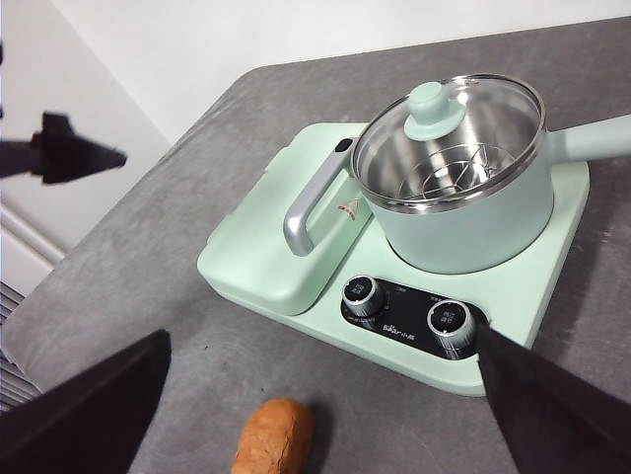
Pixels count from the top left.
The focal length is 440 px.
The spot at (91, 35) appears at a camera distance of 1.40 meters.
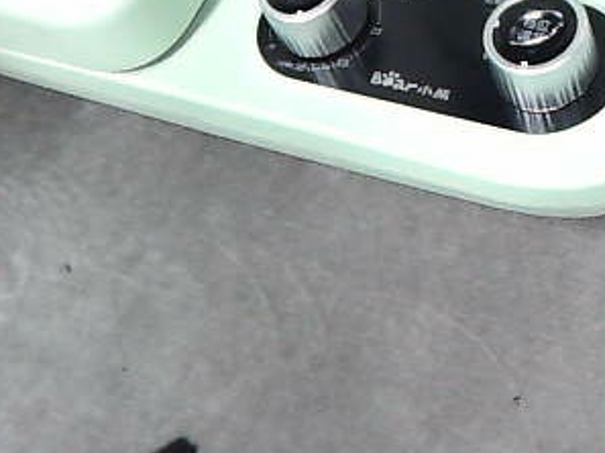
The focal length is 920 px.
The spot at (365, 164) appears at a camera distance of 0.32 meters.
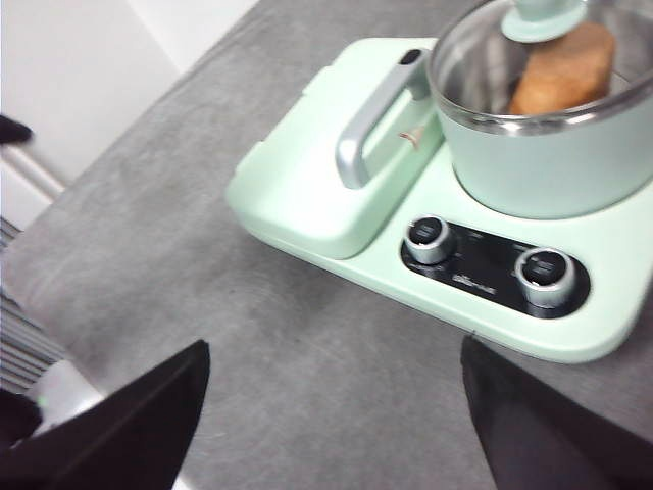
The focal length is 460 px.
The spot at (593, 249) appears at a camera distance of 0.30 meters.
